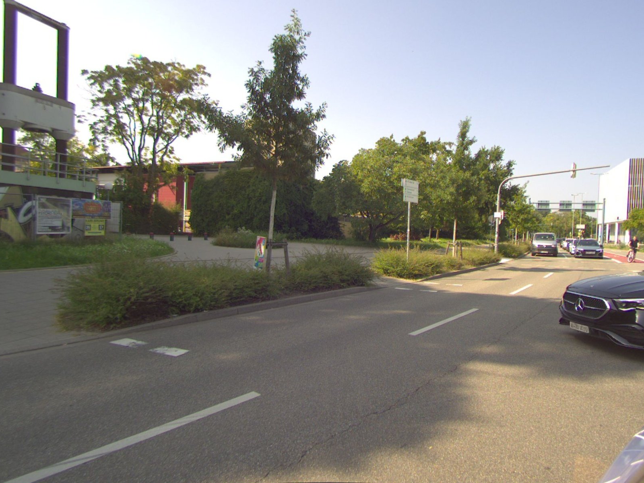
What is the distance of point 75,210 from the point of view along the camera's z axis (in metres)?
14.4

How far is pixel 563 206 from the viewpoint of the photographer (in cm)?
6545

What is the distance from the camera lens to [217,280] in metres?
7.09

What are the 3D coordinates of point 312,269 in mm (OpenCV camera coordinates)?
(-227, 670, 9764)

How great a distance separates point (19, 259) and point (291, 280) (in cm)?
818

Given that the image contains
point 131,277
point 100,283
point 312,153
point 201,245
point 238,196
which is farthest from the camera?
point 238,196

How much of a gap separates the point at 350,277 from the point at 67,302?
6.47 meters

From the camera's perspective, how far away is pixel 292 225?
34718 mm

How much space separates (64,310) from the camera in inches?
250

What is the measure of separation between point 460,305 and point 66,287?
283 inches

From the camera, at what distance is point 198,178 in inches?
1409

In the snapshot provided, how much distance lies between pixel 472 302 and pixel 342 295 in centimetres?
299

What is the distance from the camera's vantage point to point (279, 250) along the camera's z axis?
20881mm

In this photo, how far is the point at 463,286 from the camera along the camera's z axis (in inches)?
464

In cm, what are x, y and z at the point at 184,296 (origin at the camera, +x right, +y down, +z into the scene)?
(-230, 88, 677)

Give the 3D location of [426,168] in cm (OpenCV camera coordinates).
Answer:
(718, -476, 2711)

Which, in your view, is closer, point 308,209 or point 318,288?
point 318,288

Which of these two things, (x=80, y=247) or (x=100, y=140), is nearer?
(x=80, y=247)

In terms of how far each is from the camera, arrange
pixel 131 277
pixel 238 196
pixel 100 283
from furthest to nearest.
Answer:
pixel 238 196
pixel 131 277
pixel 100 283

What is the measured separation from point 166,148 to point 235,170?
117ft

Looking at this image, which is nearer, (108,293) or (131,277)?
(108,293)

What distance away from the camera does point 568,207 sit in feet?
214

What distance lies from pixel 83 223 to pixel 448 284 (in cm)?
1361
